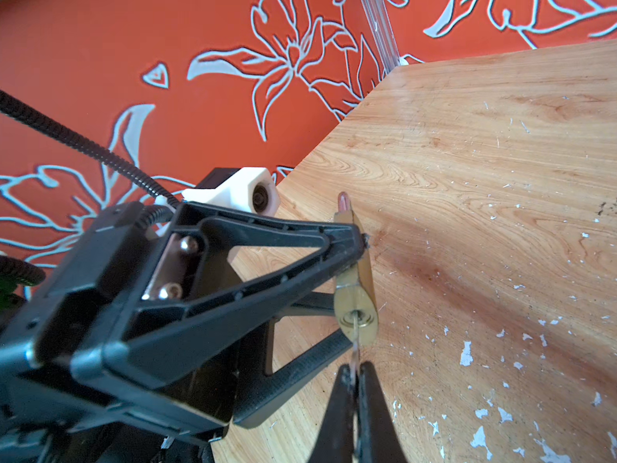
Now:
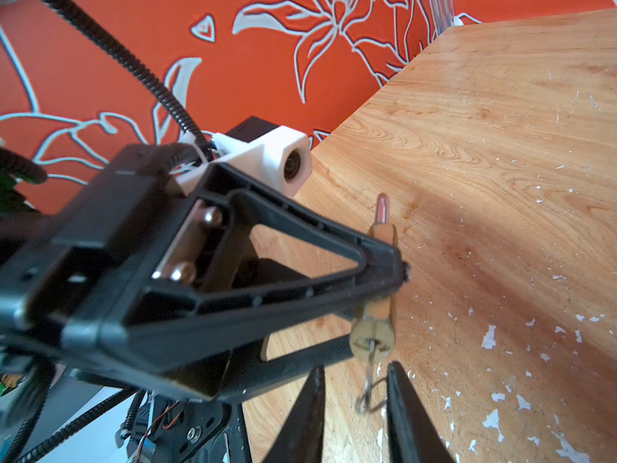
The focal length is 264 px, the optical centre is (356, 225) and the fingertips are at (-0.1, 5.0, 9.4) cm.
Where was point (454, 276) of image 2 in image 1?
[427, 298]
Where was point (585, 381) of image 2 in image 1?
[555, 382]
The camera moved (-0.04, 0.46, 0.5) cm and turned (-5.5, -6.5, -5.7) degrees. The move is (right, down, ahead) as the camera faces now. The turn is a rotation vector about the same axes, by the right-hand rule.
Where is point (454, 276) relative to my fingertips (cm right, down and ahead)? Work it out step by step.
Match in image 1: (427, 298)
Lens distortion: small
Corrected for the turn = (427, 298) rotated by (5.5, 6.5, 5.7) degrees = (452, 282)
Shift in y = 282 − 276 = 6 px, too small to triangulate
Depth ≈ 26.0 cm
Right of the camera ≈ 9.7 cm
Down from the camera ≈ 4.8 cm
Offset = (right, down, depth) − fingertips = (9.7, 4.8, 26.0) − (-0.1, 5.0, 9.4) = (9.8, -0.2, 16.6) cm
Would closing now pinch that exact spot? no
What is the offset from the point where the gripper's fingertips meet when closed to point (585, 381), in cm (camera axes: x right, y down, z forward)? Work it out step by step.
Match in image 1: (555, 382)
Lens distortion: small
Corrected for the turn = (555, 382) rotated by (5.5, 6.5, 5.7) degrees = (576, 383)
Shift in x = 576 − 585 = -9 px, too small to triangulate
Depth ≈ 17.6 cm
Right of the camera ≈ 15.4 cm
Down from the camera ≈ 9.8 cm
Offset = (right, down, depth) − fingertips = (15.4, 9.8, 17.6) − (-0.1, 5.0, 9.4) = (15.5, 4.8, 8.2) cm
Would closing now pinch that exact spot? no
